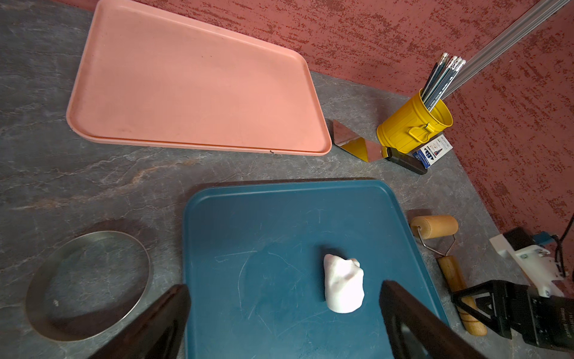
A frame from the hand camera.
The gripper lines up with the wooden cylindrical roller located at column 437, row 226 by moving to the right.
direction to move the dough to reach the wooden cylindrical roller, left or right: right
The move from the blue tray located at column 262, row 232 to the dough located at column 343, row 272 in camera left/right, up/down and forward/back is 104 mm to the right, 40 mm down and 24 mm back.
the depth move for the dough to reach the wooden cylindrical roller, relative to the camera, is farther
